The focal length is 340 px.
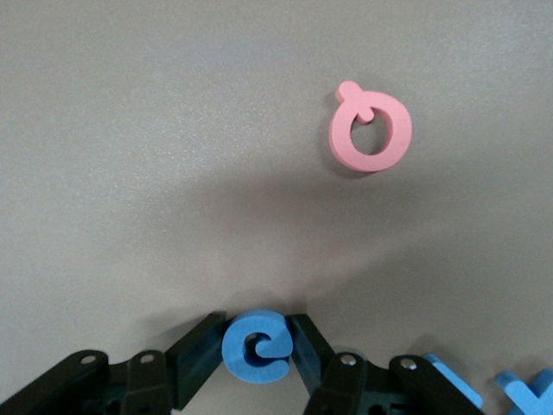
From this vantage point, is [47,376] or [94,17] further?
[94,17]

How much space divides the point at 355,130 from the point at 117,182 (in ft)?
0.35

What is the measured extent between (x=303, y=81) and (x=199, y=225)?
0.251 feet

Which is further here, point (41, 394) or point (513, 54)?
point (513, 54)

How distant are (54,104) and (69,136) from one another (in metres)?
0.01

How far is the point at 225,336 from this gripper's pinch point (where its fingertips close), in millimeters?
26

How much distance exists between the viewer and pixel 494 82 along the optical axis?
142 millimetres

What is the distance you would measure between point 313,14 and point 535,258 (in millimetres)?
145

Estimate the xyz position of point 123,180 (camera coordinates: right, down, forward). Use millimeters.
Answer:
(-68, -14, 146)

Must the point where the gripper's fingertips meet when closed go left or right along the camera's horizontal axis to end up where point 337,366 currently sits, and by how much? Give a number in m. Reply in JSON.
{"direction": "right", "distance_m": 0.029}

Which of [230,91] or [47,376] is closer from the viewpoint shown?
[47,376]

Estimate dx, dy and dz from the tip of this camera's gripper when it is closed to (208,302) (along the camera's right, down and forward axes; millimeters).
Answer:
(-22, -21, -13)

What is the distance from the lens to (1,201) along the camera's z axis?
0.15 m

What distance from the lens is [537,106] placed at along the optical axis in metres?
0.14

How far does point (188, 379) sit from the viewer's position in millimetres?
95

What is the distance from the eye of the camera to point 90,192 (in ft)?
0.48

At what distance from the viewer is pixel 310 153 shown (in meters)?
0.14

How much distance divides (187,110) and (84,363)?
0.332 ft

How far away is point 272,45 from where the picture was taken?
0.460 ft

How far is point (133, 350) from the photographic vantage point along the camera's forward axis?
0.504 ft

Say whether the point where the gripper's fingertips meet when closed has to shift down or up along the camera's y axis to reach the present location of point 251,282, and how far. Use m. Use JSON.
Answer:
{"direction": "up", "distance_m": 0.030}

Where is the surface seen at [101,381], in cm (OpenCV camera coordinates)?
(-5.4, 5.2, 10.1)

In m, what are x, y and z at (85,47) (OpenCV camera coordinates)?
(-0.082, -0.069, 0.140)

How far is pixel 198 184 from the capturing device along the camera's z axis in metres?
0.15

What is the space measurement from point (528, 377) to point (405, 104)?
0.457 ft
